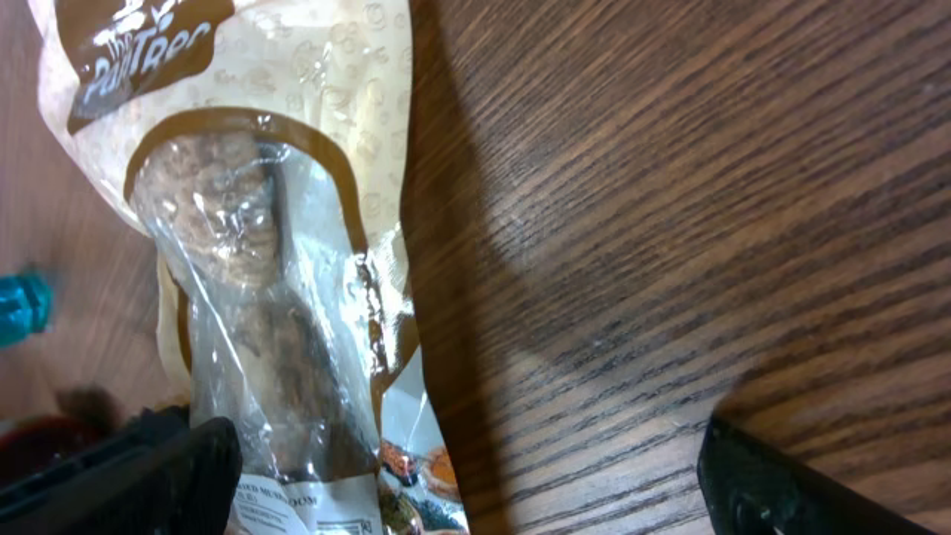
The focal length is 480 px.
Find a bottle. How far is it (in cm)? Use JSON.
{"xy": [24, 290], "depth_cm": 27.8}
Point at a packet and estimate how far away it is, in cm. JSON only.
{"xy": [226, 103], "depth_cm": 11.2}
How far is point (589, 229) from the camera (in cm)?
9.7
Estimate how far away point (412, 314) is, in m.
0.111
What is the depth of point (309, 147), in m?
0.109
